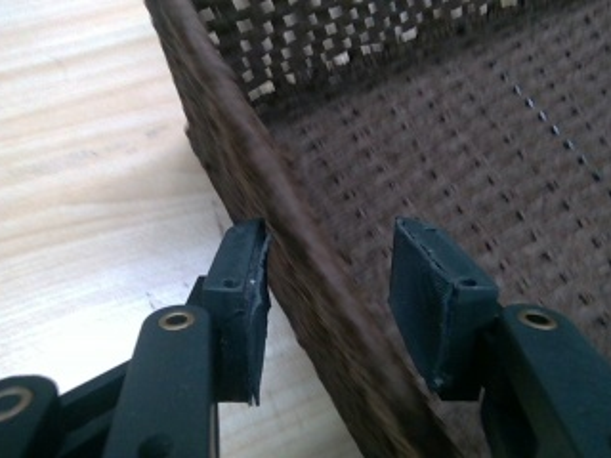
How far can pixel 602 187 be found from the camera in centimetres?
22.1

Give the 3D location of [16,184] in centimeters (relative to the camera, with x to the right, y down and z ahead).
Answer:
(-15.9, -2.5, 22.0)

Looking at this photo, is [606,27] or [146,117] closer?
[146,117]

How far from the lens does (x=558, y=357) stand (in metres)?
0.060

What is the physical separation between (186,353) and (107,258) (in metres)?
0.169

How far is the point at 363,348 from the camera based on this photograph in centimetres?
7.6

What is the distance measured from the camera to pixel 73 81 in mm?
246

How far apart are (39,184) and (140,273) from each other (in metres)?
0.080

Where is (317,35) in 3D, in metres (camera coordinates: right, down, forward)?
(0.006, -0.098, 0.210)

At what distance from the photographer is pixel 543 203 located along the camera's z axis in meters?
0.216

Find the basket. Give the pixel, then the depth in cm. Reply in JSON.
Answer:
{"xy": [552, 144], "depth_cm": 23.0}

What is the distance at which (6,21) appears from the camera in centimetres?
26.0

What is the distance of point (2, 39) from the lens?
25.5 centimetres

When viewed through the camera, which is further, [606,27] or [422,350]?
[606,27]

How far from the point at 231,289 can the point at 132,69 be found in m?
0.230

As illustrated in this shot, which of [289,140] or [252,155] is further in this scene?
[289,140]

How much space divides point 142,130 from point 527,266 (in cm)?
21.7

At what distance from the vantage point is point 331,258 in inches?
3.17
